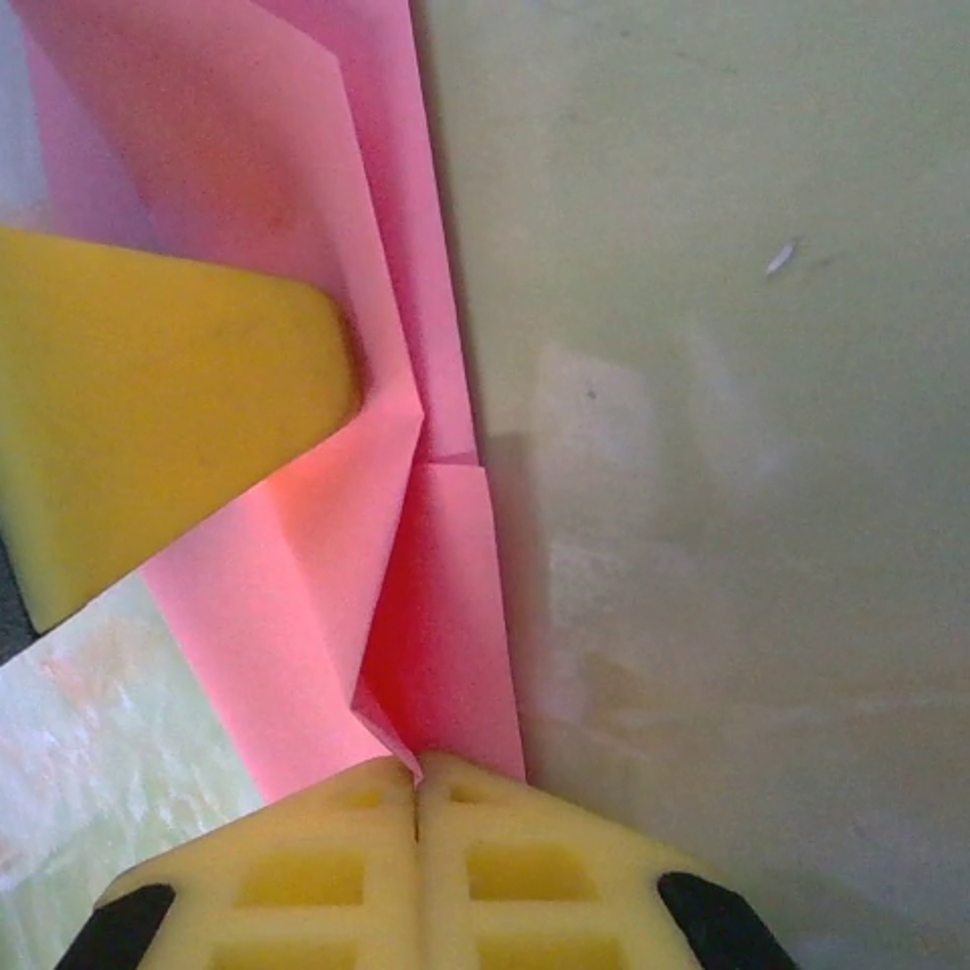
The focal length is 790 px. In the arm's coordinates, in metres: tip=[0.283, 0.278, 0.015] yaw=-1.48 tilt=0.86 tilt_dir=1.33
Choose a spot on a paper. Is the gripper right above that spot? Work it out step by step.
Paper: at (449, 609)
Going straight down, the gripper lands at: (440, 781)
Gap right in the picture ≈ 0.004 m
Gap up in the picture ≈ 0.024 m
Picture right, in the arm's axes = (cos(yaw), sin(yaw)) = (cos(-1.48), sin(-1.48)) = (0.091, -0.996)
Picture up, in the arm's axes = (-sin(yaw), cos(yaw)) = (0.996, 0.091)
Move = gap right · picture right + gap up · picture up = 0.004 · (0.091, -0.996) + 0.024 · (0.996, 0.091) = (0.024, -0.002) m
Target = tip + move = (0.283, 0.278) + (0.024, -0.002) = (0.307, 0.276) m
Length of the move = √(0.024² + (-0.002)²) = 0.024 m
Lined up (within 0.02 m)? 0.024 ≥ 0.02, so no
